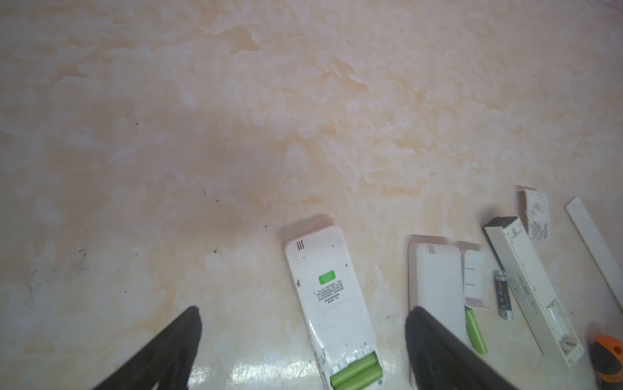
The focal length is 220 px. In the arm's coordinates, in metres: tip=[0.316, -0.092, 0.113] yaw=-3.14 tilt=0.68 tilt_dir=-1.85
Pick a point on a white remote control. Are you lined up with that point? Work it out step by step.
White remote control: at (328, 296)
Spot straight below the gripper: (275, 278)
Gap right in the picture ~ 0.044 m
Gap up in the picture ~ -0.014 m
Picture right, in the arm's axes = (cos(yaw), sin(yaw)) = (cos(-3.14), sin(-3.14)) = (-1.000, -0.002)
Picture up, in the arm's axes = (-sin(yaw), cos(yaw)) = (0.002, -1.000)
Move = gap right * picture right + gap up * picture up = 0.044 * (-1.000, -0.002) + (-0.014) * (0.002, -1.000) = (-0.044, 0.014) m
Goal = tip + move = (0.316, -0.092) + (-0.044, 0.014) = (0.272, -0.078) m
Distance to move = sqrt((-0.044)**2 + 0.014**2) = 0.046 m
Lined up (within 0.02 m)? 0.046 >= 0.02, so no
